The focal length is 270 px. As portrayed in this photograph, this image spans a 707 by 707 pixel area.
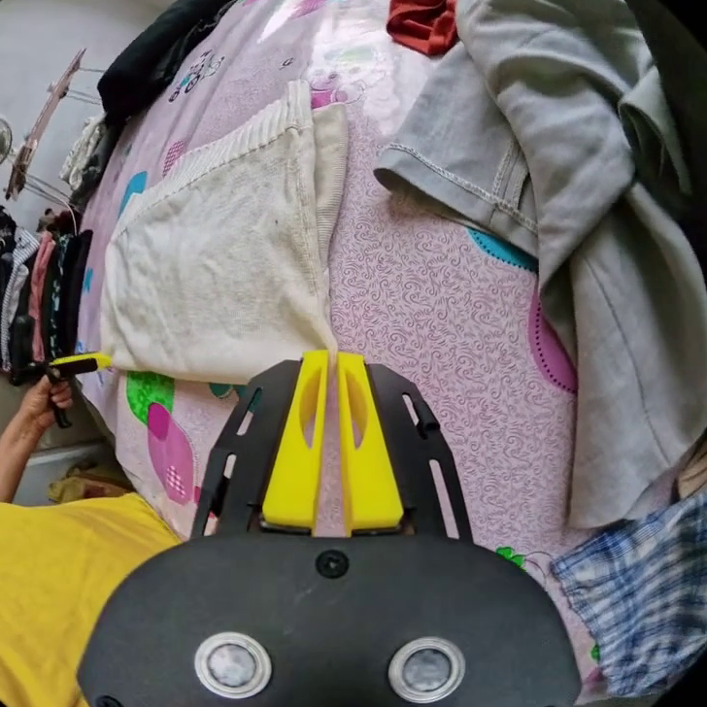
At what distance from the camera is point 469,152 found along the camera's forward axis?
0.16 meters

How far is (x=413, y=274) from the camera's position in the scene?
18.7 centimetres

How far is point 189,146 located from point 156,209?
0.472 ft

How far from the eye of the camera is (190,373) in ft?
0.78

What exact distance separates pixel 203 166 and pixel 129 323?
229 mm

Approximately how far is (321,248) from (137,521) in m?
0.45

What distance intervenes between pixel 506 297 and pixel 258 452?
0.557 ft

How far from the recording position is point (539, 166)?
0.378ft

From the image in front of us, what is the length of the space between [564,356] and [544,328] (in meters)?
0.02

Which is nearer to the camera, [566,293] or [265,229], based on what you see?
[566,293]

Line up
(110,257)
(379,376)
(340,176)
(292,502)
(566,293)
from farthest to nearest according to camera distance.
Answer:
(110,257) → (340,176) → (566,293) → (379,376) → (292,502)

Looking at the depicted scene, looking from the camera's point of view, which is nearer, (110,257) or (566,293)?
(566,293)

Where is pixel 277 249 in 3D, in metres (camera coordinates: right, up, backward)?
(-0.058, 0.081, -0.197)

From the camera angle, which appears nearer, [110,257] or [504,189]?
[504,189]

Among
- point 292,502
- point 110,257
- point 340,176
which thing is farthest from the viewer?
point 110,257

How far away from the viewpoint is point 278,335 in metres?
0.20

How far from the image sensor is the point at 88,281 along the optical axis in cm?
49.5

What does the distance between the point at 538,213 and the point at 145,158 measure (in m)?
0.69

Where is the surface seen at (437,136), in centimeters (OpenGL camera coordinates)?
(6.7, 16.1, -16.1)

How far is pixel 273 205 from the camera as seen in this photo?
196 millimetres

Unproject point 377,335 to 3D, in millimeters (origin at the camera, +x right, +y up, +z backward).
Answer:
(17, 13, -197)

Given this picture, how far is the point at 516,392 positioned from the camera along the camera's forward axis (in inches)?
6.35

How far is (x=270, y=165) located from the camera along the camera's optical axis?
197mm
